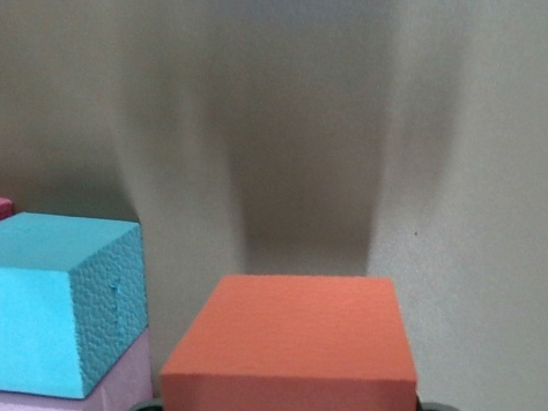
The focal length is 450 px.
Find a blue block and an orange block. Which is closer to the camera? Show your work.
Blue block: at (52, 288), depth: about 16.6 cm
Orange block: at (288, 380), depth: about 9.9 cm
Compare the depths: 9.9 < 16.6
Closer to the camera: orange block
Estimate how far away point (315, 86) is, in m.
0.19
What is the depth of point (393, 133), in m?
0.20
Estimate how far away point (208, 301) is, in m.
0.14
